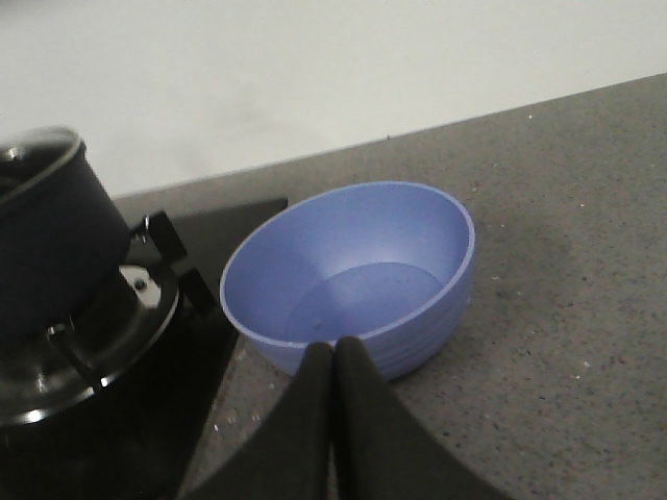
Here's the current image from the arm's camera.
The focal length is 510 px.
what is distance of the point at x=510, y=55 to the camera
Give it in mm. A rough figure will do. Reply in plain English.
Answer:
The distance between the lens and the point at x=510, y=55 is 523 mm.
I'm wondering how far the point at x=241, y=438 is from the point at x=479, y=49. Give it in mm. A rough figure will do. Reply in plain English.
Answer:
Measured in 3D, the distance from the point at x=479, y=49 to the point at x=241, y=438 is 431 mm.
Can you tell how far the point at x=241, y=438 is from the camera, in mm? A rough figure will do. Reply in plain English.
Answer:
The point at x=241, y=438 lies at roughly 295 mm from the camera.
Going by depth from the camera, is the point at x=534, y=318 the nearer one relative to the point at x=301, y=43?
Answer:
yes
